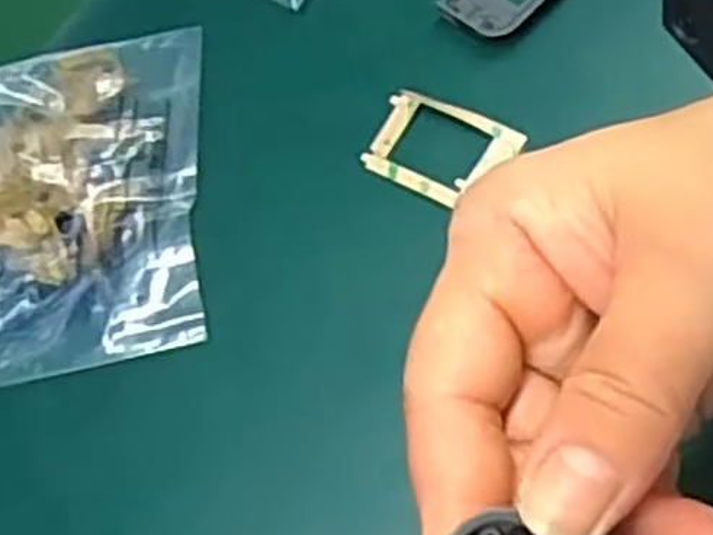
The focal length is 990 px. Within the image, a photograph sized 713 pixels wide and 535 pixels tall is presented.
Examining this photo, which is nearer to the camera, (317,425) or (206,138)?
(317,425)

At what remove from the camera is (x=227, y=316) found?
357mm

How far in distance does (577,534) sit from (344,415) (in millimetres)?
175

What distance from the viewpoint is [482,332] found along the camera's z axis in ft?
0.632

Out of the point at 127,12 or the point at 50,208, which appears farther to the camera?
the point at 127,12

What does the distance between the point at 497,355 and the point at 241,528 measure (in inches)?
6.39

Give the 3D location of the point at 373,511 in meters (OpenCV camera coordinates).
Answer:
(0.007, 0.078, 0.325)

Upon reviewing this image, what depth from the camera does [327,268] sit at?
0.365 meters

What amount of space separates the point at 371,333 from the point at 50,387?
0.361ft

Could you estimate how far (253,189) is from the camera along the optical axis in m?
0.383

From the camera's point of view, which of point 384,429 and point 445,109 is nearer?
point 384,429

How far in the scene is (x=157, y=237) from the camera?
369mm

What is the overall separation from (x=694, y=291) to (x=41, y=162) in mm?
282

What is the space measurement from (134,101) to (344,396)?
15.4 centimetres

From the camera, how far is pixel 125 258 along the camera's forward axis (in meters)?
0.366

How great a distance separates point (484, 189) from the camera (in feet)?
0.667

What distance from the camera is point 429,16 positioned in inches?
15.76

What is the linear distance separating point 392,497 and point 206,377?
0.076 metres

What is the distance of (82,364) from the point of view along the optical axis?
1.169ft

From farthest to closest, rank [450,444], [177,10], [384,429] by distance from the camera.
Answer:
[177,10], [384,429], [450,444]

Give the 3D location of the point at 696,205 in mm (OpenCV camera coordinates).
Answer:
(62, -11, 176)

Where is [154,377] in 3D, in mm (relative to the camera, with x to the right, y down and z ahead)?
(-67, 36, 351)

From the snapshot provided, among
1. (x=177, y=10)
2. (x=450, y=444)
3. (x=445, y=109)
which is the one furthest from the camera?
(x=177, y=10)
